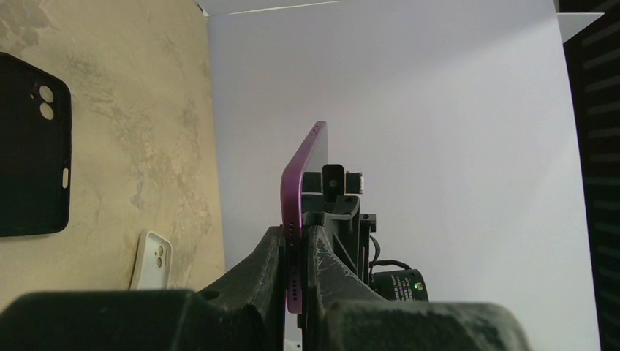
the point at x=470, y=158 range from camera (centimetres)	79.3
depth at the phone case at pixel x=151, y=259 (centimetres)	45.7
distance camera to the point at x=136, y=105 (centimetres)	45.6
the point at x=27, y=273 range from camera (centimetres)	26.9
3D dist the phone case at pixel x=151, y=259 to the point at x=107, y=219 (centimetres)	10.9
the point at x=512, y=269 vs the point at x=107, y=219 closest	point at x=107, y=219
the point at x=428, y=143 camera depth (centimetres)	80.0
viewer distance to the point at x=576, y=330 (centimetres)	77.1
